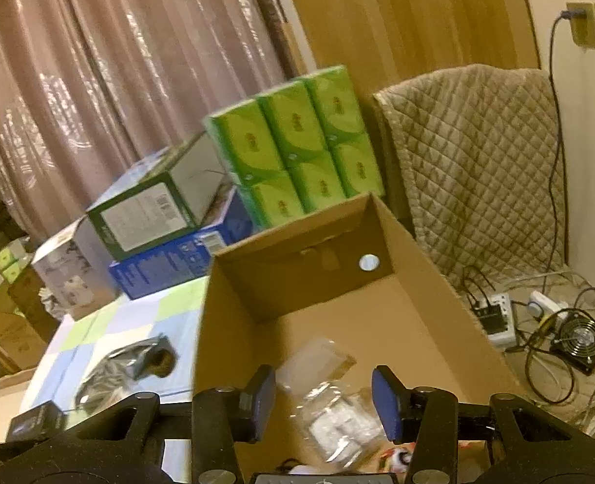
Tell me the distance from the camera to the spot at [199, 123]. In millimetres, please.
roughly 1512mm
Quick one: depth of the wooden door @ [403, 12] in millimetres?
roughly 592mm
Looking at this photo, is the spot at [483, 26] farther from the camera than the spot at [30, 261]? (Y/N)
N
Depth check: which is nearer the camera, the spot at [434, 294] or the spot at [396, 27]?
the spot at [434, 294]
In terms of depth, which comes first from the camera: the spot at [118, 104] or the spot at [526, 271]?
the spot at [526, 271]
